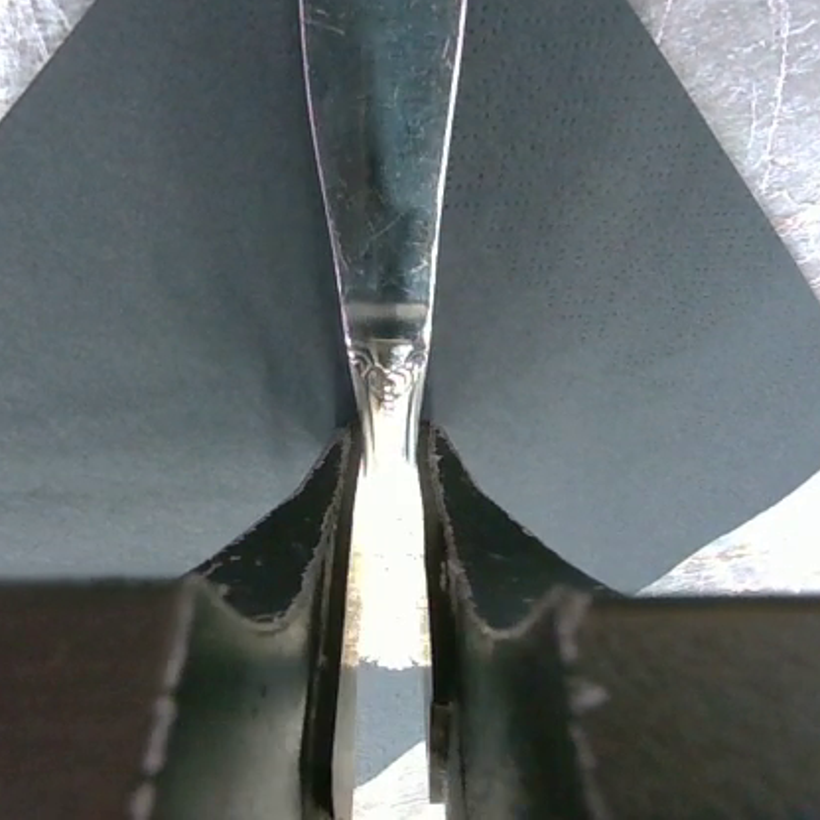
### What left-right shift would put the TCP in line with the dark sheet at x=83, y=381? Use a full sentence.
The side-to-side move that centers the gripper on the dark sheet at x=83, y=381 is 5.0 centimetres left.

